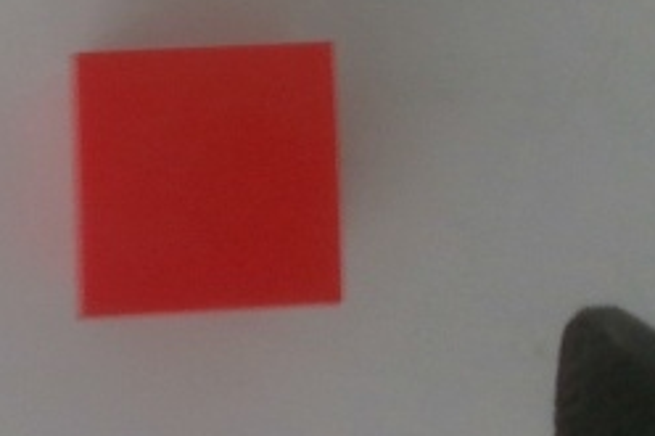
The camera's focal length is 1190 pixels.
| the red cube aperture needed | 5 centimetres. |
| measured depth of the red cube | 23 centimetres. |
